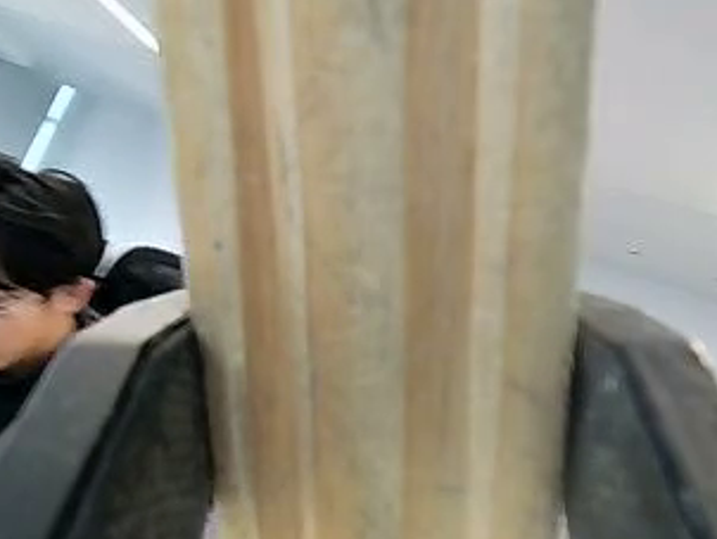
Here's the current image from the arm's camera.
Question: What depth would a depth sensor at the camera report for the point at 601,464? Report lengths in meters. Number only.
Answer: 0.074

Question: What's the distance from my viewpoint to the held leg at 378,86? Report lengths in meters. Number only.
Answer: 0.067

Question: Could you estimate how far the point at 198,409 is from the camera? Report lengths in meters. Number only.
Answer: 0.084

